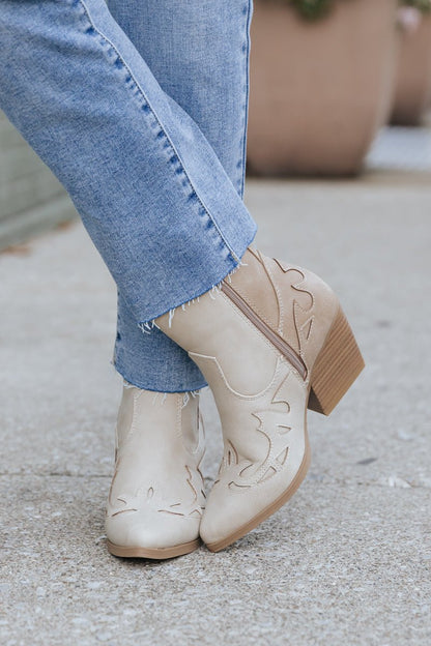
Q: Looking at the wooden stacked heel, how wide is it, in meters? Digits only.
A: 0.04
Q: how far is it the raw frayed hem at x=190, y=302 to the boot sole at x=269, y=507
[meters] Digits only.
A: 0.21
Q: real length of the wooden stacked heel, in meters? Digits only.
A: 0.10
